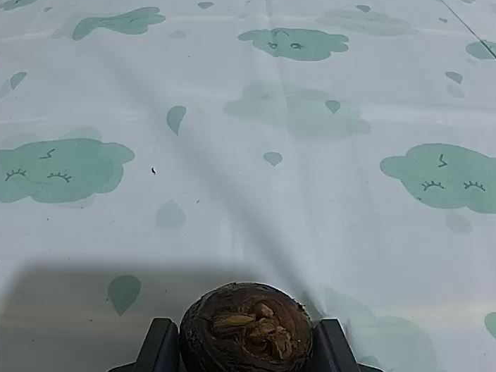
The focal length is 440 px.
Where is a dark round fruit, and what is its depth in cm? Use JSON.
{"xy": [244, 337], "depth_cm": 10.8}
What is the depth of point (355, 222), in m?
0.16
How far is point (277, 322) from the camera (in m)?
0.11
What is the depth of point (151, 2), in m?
0.29
